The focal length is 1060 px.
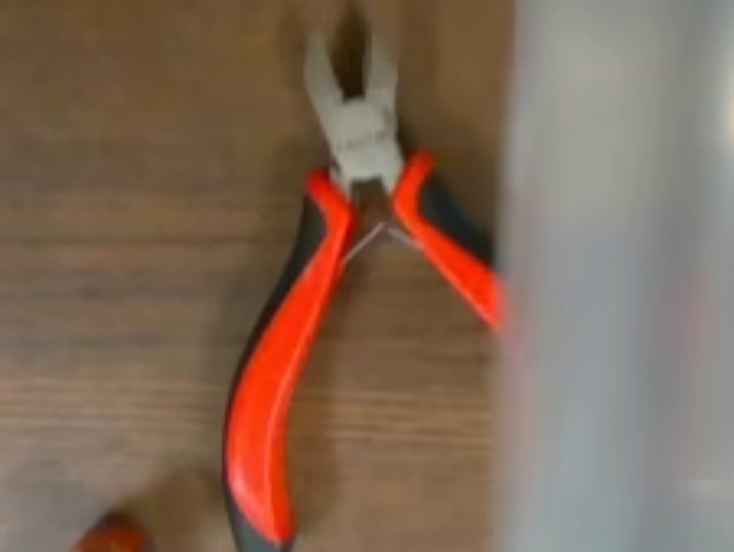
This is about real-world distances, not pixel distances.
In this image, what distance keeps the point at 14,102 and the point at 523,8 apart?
10.4 cm

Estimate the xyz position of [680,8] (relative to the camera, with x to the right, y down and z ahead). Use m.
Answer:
(0.062, -0.054, 0.203)

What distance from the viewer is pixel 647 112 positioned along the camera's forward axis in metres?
0.208

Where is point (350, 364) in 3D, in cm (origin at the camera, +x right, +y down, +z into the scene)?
(-0.2, 1.8, 22.8)

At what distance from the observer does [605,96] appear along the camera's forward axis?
20.9 cm

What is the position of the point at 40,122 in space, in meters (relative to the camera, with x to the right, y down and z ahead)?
(-0.064, -0.031, 0.230)

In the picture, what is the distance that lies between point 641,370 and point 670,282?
2.0 centimetres

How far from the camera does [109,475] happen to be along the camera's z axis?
24.2 centimetres

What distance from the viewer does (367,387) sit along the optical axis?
22.9 centimetres

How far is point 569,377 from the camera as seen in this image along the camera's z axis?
0.727ft

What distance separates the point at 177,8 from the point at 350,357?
0.258 ft

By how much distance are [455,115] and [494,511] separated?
84 mm

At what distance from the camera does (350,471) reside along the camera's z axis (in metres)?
0.233

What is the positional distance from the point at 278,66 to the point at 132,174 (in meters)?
0.037

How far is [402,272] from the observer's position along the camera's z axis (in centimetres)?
22.3

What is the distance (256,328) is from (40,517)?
63mm

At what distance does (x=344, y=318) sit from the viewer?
0.744ft

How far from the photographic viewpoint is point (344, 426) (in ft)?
0.758
